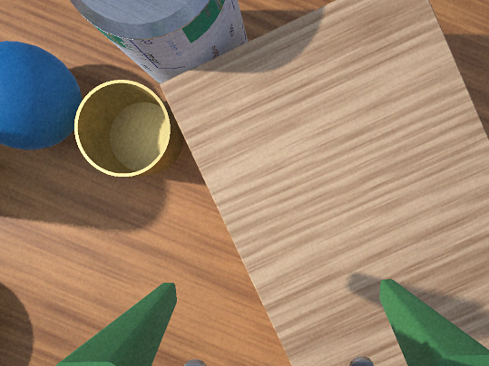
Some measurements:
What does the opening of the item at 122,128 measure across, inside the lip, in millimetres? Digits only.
54
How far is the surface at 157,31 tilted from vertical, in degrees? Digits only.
44
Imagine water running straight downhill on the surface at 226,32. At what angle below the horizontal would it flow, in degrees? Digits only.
90
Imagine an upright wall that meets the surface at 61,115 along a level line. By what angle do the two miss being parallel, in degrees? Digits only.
14
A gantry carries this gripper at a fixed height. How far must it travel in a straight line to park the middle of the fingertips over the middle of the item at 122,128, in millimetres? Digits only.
120
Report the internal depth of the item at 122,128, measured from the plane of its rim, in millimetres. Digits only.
36
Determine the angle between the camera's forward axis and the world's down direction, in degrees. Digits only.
6
